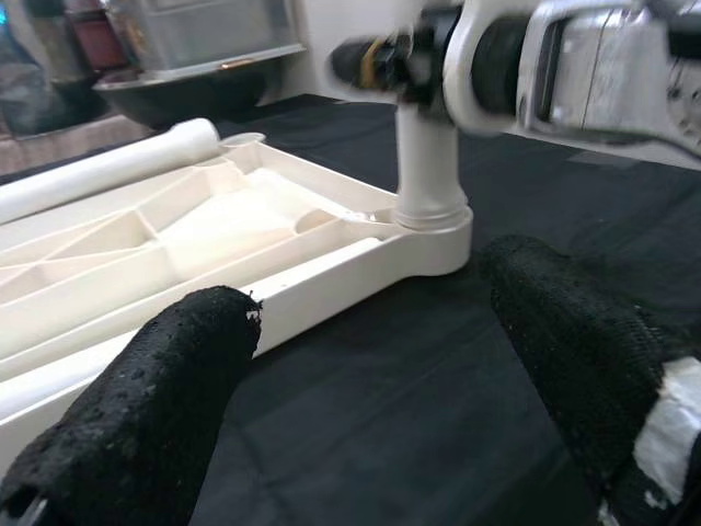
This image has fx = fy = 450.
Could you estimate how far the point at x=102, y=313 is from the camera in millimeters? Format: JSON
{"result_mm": 287}
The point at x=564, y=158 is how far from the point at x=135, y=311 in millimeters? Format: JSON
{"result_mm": 427}
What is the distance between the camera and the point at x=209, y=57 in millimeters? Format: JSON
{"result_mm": 785}
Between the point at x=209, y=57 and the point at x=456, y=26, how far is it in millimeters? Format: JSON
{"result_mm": 697}
